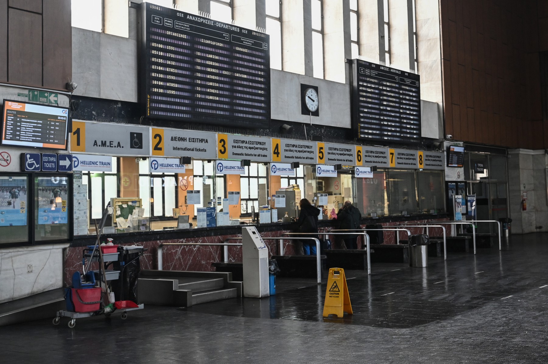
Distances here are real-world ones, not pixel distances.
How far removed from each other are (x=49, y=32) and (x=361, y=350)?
23.6 feet

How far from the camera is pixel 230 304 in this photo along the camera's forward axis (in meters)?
9.34

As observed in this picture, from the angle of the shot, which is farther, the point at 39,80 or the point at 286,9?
the point at 286,9

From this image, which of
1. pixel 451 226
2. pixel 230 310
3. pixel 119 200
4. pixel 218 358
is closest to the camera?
pixel 218 358

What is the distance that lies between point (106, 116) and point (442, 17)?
14031mm

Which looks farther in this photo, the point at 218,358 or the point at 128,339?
the point at 128,339

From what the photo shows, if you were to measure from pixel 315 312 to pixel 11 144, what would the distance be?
5170 millimetres

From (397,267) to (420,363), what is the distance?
28.2 feet

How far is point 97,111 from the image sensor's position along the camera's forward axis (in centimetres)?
1109

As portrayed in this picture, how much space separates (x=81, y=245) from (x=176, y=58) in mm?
4051

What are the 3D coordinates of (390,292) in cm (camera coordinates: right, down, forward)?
(188, 179, 994)

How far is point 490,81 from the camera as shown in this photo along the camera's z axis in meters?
23.6

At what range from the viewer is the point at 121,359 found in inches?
231

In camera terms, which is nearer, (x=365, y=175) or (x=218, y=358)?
(x=218, y=358)

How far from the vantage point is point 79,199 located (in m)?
10.5

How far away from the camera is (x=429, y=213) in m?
20.4

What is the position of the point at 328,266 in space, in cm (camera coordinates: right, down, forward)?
(125, 192, 1393)

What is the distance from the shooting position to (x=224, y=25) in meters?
12.9

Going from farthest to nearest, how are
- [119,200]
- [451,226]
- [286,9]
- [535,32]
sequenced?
[535,32] > [451,226] > [286,9] > [119,200]

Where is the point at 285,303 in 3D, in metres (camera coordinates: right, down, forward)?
(0.17, 1.81, 9.12)

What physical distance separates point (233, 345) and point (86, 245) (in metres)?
5.04

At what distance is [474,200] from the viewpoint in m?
22.1

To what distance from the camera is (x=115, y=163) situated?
36.6ft
